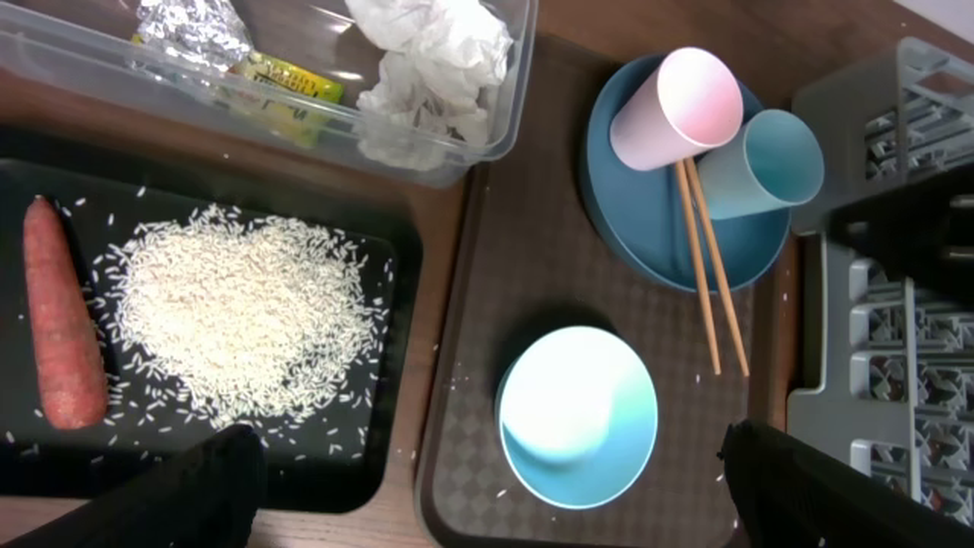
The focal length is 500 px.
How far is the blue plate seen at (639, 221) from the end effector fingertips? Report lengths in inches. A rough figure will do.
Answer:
14 in from the fingertips.
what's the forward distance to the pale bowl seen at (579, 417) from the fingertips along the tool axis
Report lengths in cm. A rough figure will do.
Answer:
About 22 cm along the axis.
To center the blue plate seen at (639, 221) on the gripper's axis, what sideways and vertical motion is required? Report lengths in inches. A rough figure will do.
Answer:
Go 5 in right and 3 in down.
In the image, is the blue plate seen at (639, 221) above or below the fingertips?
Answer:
In the image, the blue plate seen at (639, 221) is above the fingertips.
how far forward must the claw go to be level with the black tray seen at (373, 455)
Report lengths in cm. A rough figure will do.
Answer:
About 17 cm.
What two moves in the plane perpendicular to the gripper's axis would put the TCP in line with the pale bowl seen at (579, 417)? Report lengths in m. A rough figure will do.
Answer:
Shift 0.07 m right and 0.19 m down.
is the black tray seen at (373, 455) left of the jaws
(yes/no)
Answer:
yes
